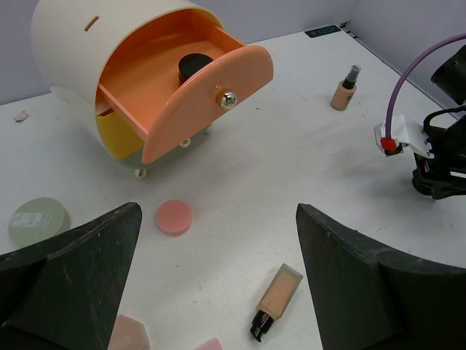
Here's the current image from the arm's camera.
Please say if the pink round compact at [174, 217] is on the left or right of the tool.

Left.

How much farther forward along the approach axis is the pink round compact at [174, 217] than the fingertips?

About 15.0 centimeters.

